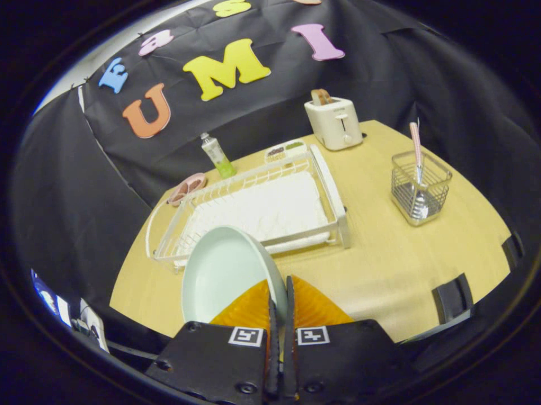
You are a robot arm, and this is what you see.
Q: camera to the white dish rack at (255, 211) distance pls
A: 43.7 centimeters
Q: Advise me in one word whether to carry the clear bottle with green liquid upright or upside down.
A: Upright
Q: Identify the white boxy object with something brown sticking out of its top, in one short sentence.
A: It is a toaster.
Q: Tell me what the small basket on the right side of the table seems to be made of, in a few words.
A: Metal wire
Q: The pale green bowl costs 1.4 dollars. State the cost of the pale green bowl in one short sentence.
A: The pale green bowl costs 1.4 dollars.
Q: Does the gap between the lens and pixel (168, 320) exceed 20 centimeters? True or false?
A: true
